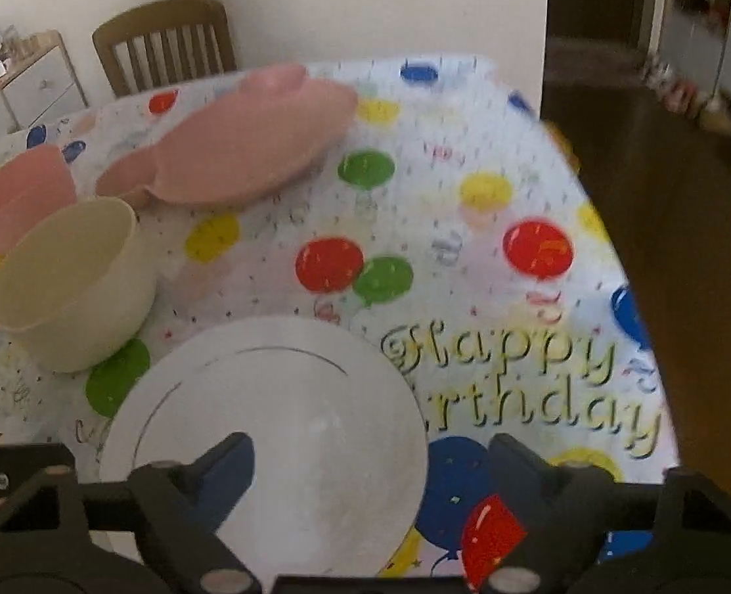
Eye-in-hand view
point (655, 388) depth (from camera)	0.213 m
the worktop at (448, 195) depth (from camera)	0.333 m
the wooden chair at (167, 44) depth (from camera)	1.082 m
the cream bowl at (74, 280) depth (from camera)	0.299 m
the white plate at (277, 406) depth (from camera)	0.234 m
